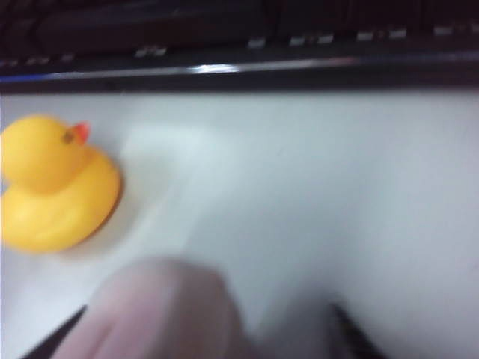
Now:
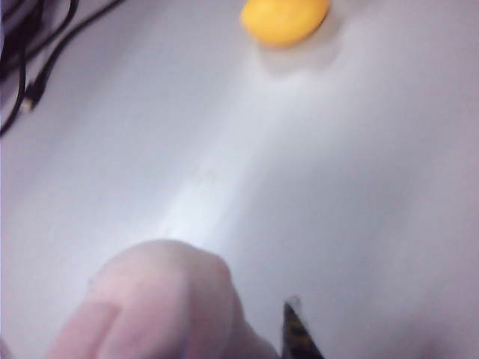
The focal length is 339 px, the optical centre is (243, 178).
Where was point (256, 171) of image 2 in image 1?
out of view
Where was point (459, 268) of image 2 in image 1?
out of view
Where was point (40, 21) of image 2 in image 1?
out of view
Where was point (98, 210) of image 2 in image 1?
out of view
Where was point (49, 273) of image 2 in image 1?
out of view
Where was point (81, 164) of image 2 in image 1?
out of view
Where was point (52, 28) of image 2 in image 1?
out of view
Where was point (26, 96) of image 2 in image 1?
out of view
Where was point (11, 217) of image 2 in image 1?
out of view
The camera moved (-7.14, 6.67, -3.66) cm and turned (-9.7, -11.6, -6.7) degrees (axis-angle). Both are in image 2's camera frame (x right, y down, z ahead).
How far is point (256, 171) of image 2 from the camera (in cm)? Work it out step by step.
Match in image 1: out of view, so can't triangulate
Depth by eye ≈ 17.5 cm
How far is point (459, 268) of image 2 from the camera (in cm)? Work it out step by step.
Match in image 1: out of view, so can't triangulate
Depth by eye ≈ 12.6 cm
